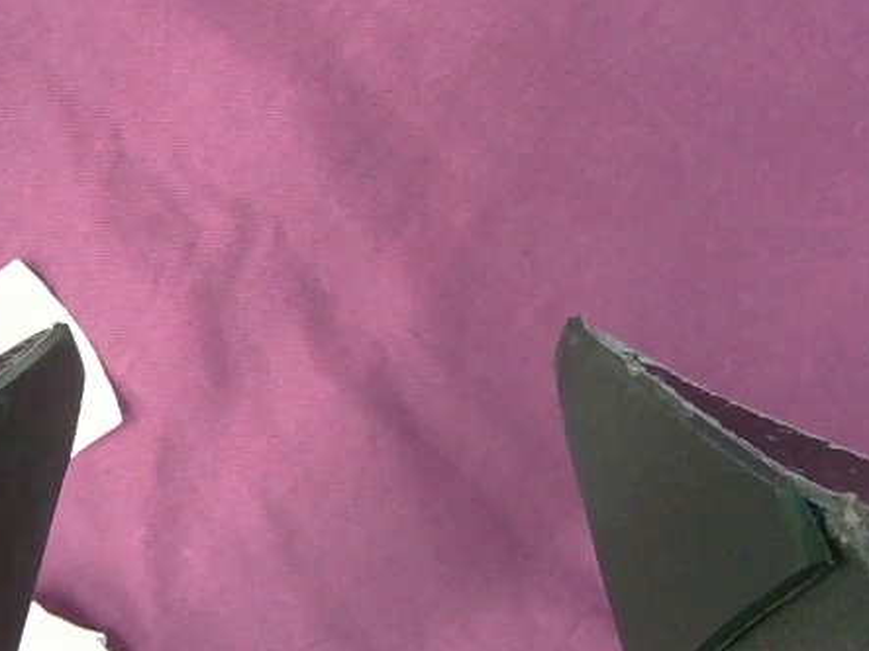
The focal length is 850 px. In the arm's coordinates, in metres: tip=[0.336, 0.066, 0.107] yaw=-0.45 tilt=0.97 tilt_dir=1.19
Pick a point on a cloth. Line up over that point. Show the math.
Cloth: at (389, 69)
Going straight down, the gripper lands at: (353, 333)
Offset right in the picture ≈ 0.012 m
Offset up in the picture ≈ 0.077 m
Picture right, in the arm's axes = (cos(yaw), sin(yaw)) = (cos(-0.45), sin(-0.45)) = (0.900, -0.435)
Picture up, in the arm's axes = (-sin(yaw), cos(yaw)) = (0.435, 0.900)
Move = offset right × picture right + offset up × picture up = 0.012 × (0.900, -0.435) + 0.077 × (0.435, 0.900) = (0.044, 0.064) m
Goal = tip + move = (0.336, 0.066) + (0.044, 0.064) = (0.380, 0.130) m
Distance to move = √(0.044² + 0.064²) = 0.078 m
Lined up before the move (within 0.02 m)? 0.078 ≥ 0.02, so no
